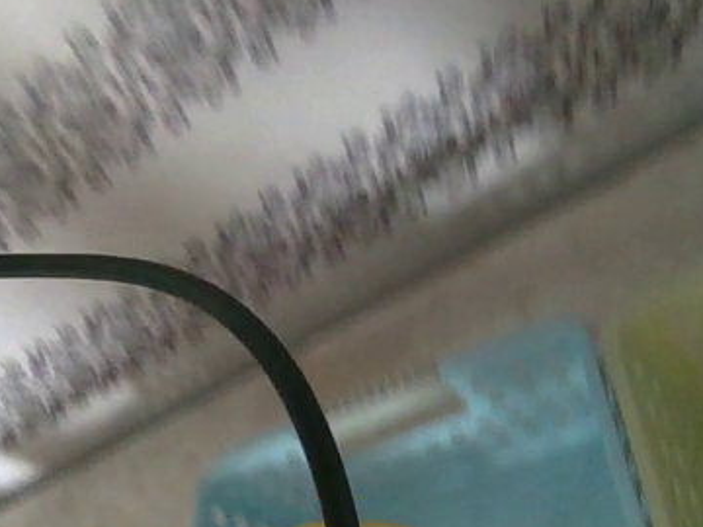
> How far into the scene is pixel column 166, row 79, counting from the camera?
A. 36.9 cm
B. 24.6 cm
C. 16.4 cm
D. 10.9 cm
A. 36.9 cm
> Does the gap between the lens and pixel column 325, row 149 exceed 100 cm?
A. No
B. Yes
A. No
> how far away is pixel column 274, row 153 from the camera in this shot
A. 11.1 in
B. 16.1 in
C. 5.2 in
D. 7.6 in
B. 16.1 in
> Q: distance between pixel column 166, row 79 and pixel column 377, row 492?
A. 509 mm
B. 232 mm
B. 232 mm
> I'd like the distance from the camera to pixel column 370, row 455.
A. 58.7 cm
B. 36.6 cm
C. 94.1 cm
B. 36.6 cm
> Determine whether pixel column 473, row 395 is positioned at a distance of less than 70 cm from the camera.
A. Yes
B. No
A. Yes
